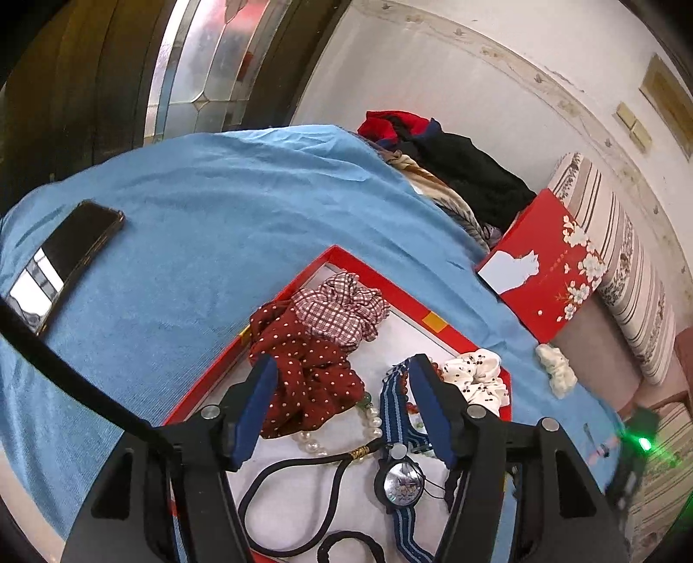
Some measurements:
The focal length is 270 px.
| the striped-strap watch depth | 6.1 inches. |
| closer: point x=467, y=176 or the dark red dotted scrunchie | The dark red dotted scrunchie. |
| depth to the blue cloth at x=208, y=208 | 10.1 inches. |
